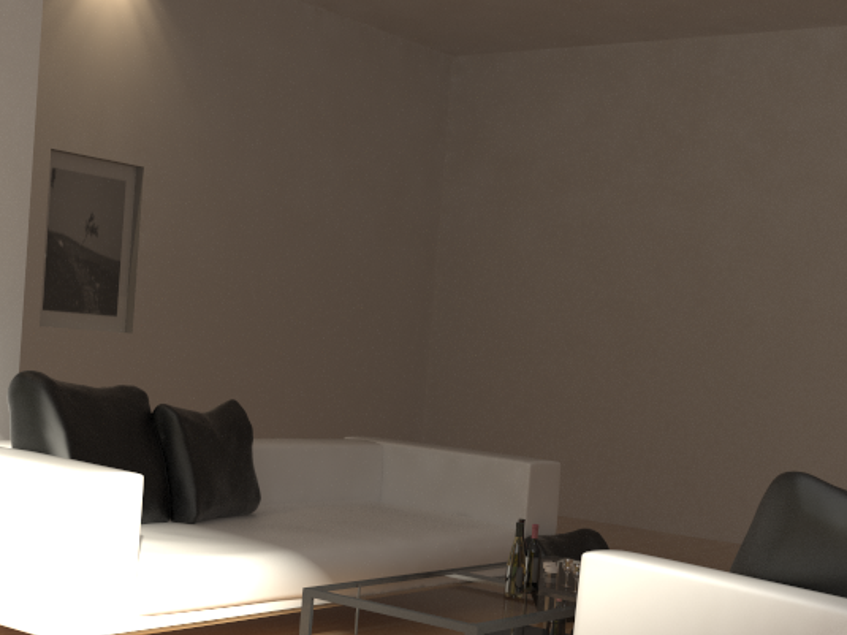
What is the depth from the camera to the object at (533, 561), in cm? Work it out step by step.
Edges: (533, 524), (532, 598)
Actual size parallel to the image plane ≈ 25.9 cm
Size in pixels = √((533 − 532)² + (598 − 524)²) = 74 px
Focal length ≈ 1400 px
Distance from the camera = focal length × actual size ÷ size in pixels = 1400 × 25.9 ÷ 74 = 490.0 cm
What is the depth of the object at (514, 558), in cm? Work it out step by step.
Edges: (519, 518), (513, 599)
Actual size parallel to the image plane ≈ 27.7 cm
Size in pixels = √((519 − 513)² + (599 − 518)²) = 81 px
Distance from the camera = focal length × actual size ÷ size in pixels = 1400 × 27.7 ÷ 81 = 478.8 cm
